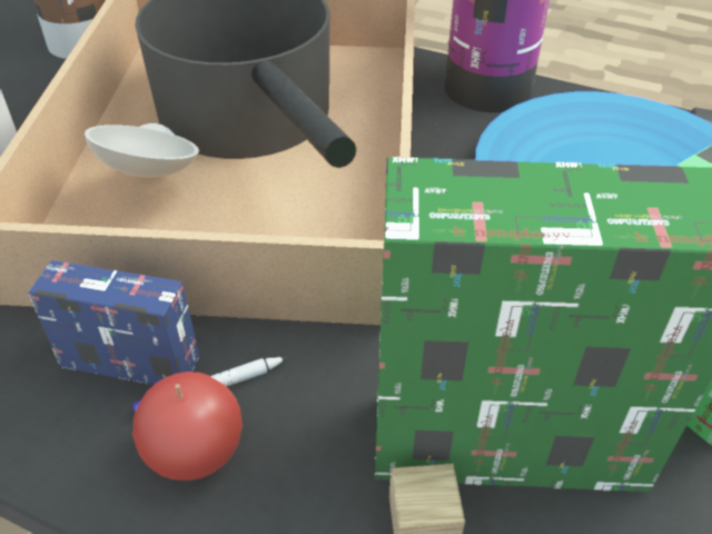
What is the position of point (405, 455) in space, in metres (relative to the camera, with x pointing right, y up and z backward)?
(0.028, -0.107, -0.429)

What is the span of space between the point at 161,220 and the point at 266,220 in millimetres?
85

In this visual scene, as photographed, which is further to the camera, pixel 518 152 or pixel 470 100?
pixel 470 100

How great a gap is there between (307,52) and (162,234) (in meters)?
0.227

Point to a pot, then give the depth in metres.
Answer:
(233, 90), 0.620 metres

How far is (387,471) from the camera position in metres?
0.442

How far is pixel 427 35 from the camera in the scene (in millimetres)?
2381

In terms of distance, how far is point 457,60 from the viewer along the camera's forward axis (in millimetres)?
713

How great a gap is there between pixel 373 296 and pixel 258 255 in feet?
0.274

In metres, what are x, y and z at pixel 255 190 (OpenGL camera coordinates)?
(-0.086, 0.065, -0.639)

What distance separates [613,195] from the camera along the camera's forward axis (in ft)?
1.095

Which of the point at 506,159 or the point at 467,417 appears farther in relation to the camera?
the point at 506,159

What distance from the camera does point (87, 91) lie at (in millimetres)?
682

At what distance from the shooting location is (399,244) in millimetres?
313

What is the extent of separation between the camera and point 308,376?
0.504 metres

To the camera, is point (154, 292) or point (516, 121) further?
point (516, 121)

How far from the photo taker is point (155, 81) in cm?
65.0

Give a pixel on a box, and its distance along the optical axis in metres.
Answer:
(115,322), 0.458 metres

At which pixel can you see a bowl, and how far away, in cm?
(141, 146), 61.9 cm

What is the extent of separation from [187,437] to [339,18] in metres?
0.527
